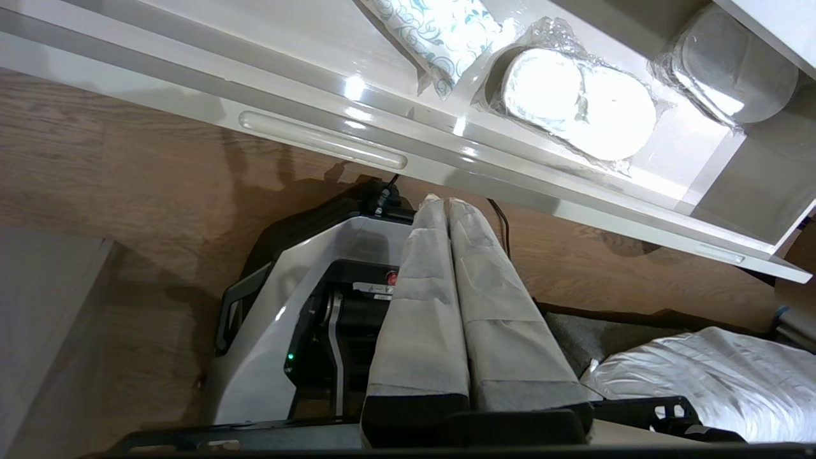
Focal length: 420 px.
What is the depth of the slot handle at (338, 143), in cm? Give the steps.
Physical size ~ 12.0 cm
Edge pixels: (238, 117), (406, 162)
Size in pixels = sqrt((406 - 238)**2 + (162 - 117)**2) = 174 px
Distance = focal length * physical size / size in pixels = 420 * 12.0 / 174 = 29.0 cm
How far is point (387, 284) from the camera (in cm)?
83.1
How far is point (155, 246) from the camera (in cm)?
89.0
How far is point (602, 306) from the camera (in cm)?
153.4
